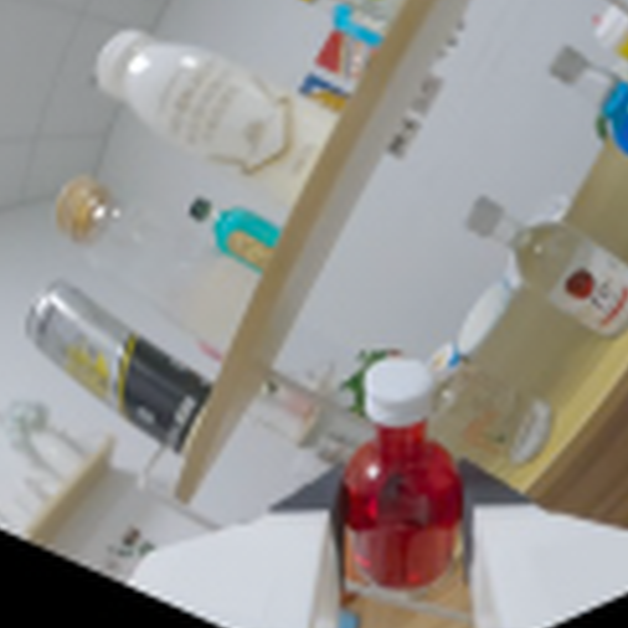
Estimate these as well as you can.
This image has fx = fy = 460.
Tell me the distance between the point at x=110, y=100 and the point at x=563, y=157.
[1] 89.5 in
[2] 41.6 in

[1] 89.5 in

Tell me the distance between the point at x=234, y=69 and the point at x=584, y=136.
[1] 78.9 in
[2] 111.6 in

[1] 78.9 in

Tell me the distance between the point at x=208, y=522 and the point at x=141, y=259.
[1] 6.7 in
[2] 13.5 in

[1] 6.7 in

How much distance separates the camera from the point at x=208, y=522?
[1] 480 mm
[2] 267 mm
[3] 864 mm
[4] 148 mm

[2] 267 mm

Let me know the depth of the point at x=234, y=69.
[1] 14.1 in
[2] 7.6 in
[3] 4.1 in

[2] 7.6 in

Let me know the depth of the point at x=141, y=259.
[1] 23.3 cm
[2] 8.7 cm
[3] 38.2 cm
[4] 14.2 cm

[1] 23.3 cm

